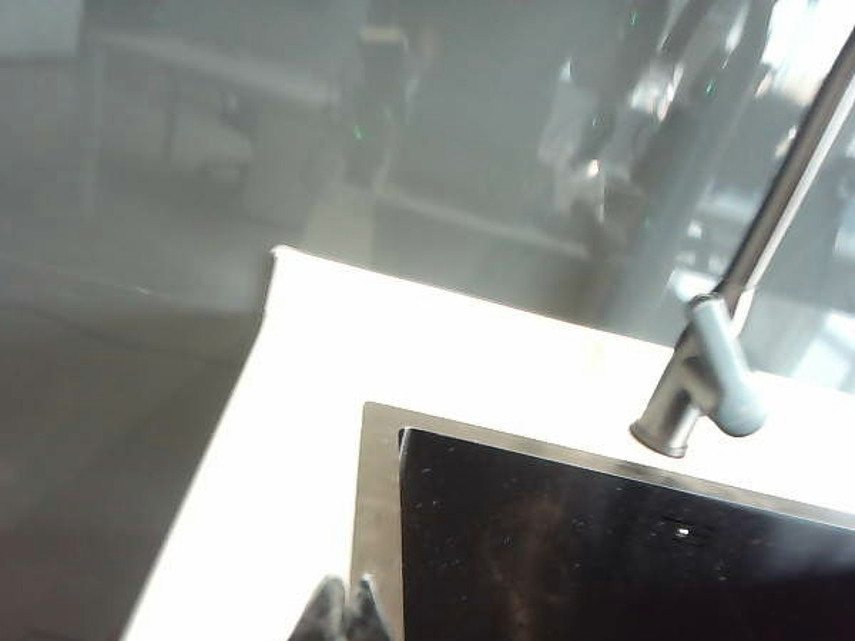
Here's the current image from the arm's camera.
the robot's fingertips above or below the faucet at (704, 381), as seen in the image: Below.
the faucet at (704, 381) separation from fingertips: 40 centimetres.
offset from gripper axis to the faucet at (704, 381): Right 21 centimetres and down 16 centimetres.
